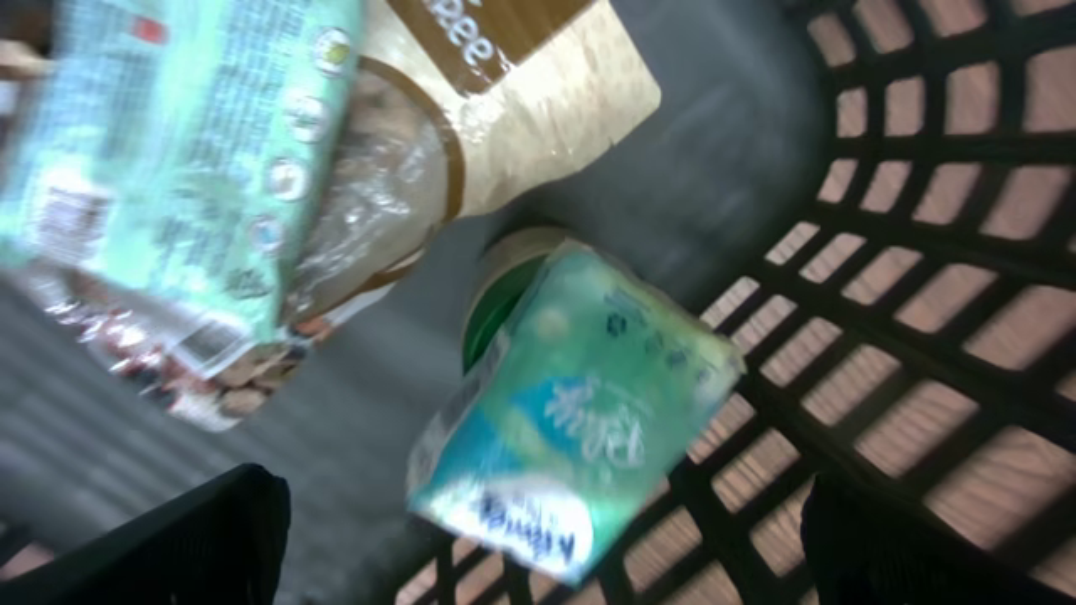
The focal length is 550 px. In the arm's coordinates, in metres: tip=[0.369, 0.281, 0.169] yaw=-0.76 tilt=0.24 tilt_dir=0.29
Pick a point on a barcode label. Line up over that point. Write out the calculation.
Barcode label: pixel (73, 207)
Spot straight below the gripper: (519, 422)
Error right in the image ≈ -0.118 m
Error up in the image ≈ 0.044 m
Image right, in the arm's axes = (cos(yaw), sin(yaw)) = (cos(-0.76), sin(-0.76)) = (0.725, -0.689)
Image up, in the arm's axes = (-sin(yaw), cos(yaw)) = (0.689, 0.725)
Move = error right · image right + error up · image up = -0.118 · (0.725, -0.689) + 0.044 · (0.689, 0.725) = (-0.055, 0.113) m
New position = tip + move = (0.369, 0.281) + (-0.055, 0.113) = (0.314, 0.394) m
Length of the move = √((-0.055)² + 0.113²) = 0.126 m
Lined up to begin with (within 0.02 m)? 0.126 ≥ 0.02, so no
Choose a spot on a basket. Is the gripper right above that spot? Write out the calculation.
Basket: pixel (898, 313)
Spot straight below the gripper: (519, 422)
Error right in the image ≈ 0.111 m
Error up in the image ≈ 0.017 m
Image right, in the arm's axes = (cos(yaw), sin(yaw)) = (cos(-0.76), sin(-0.76)) = (0.725, -0.689)
Image up, in the arm's axes = (-sin(yaw), cos(yaw)) = (0.689, 0.725)
Move = error right · image right + error up · image up = 0.111 · (0.725, -0.689) + 0.017 · (0.689, 0.725) = (0.092, -0.064) m
New position = tip + move = (0.369, 0.281) + (0.092, -0.064) = (0.461, 0.217) m
Length of the move = √(0.092² + (-0.064)²) = 0.112 m
Lined up (within 0.02 m)? 0.112 ≥ 0.02, so no
